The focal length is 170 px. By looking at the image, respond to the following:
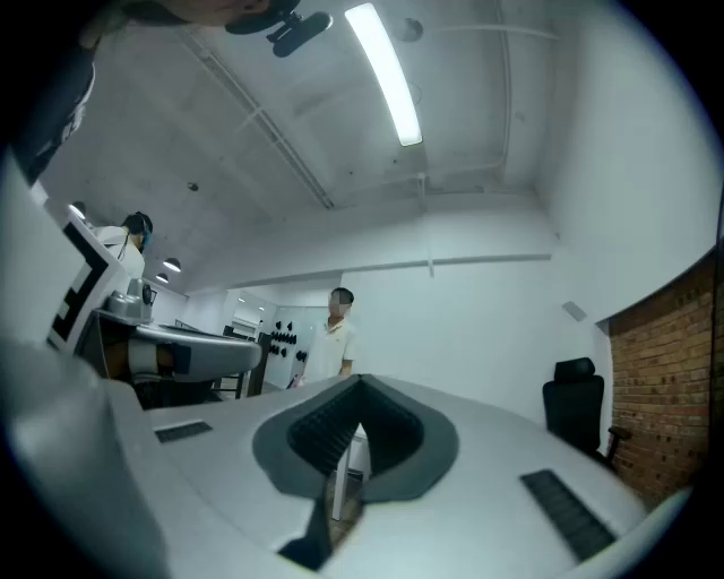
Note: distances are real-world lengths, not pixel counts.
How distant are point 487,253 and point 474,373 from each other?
106.9cm

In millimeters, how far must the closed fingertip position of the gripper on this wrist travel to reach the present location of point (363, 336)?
1552

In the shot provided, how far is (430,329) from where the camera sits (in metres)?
1.392

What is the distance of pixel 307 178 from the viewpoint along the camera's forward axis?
2.092 metres

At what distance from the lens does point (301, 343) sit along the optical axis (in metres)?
4.081

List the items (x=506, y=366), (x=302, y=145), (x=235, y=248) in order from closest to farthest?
(x=506, y=366)
(x=302, y=145)
(x=235, y=248)

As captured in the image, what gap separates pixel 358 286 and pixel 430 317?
2.718ft

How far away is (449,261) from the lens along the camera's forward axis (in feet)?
5.071

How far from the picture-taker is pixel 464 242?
59.79 inches

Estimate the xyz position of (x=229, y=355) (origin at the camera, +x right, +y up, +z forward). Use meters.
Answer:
(-0.093, -0.045, 0.095)

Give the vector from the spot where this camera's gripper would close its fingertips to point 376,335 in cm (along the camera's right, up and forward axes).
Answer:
(12.1, -37.2, 145.4)

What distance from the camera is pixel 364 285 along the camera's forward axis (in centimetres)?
183.6

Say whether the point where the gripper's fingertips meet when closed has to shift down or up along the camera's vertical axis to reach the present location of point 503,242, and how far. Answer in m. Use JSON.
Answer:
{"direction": "up", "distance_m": 0.513}

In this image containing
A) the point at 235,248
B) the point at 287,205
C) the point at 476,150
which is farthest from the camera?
the point at 235,248

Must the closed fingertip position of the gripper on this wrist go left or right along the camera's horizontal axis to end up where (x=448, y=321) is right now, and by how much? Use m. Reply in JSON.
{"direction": "right", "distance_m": 0.729}

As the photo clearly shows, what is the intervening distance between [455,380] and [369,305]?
1.028 metres

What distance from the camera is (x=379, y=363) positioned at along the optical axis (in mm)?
1443

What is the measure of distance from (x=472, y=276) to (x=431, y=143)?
1569 mm

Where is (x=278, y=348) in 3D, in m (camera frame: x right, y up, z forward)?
(-2.356, -1.634, 4.297)

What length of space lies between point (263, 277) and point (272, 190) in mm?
1524

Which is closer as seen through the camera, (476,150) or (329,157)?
(476,150)

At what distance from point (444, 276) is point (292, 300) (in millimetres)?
4141

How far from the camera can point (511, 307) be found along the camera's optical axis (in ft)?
3.843

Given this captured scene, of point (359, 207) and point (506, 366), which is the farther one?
point (359, 207)

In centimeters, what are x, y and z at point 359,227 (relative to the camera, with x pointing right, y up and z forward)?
(-6.3, 82.5, 217.9)

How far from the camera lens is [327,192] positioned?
2.386 m

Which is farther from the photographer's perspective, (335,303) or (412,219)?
(412,219)
